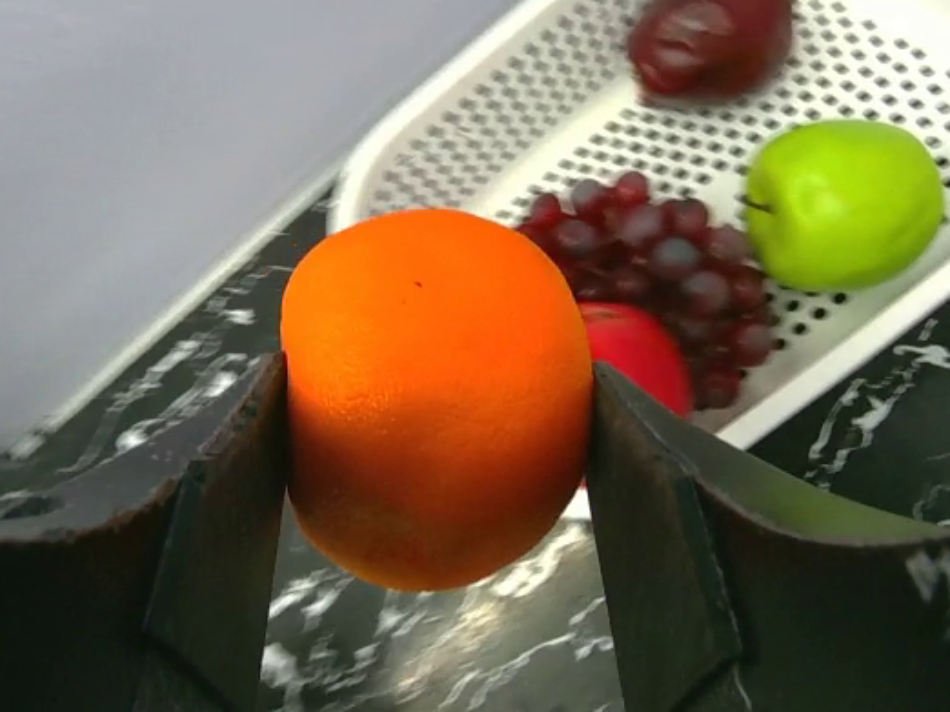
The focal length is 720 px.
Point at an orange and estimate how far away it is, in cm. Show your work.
Location: (435, 339)
Edges: (428, 209), (449, 587)
Apparent size = sqrt((449 - 428)^2 + (587 - 209)^2) = 379 px
True size: about 6.8 cm
Depth = focal length * true size / apparent size = 720 * 6.8 / 379 = 12.9 cm
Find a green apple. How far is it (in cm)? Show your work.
Location: (845, 193)
Edges: (845, 121), (845, 288)
Apparent size = 288 - 121 = 167 px
True size: about 7.1 cm
Depth = focal length * true size / apparent size = 720 * 7.1 / 167 = 30.6 cm
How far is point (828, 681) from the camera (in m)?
0.055
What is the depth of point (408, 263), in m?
0.126
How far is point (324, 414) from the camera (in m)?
0.118
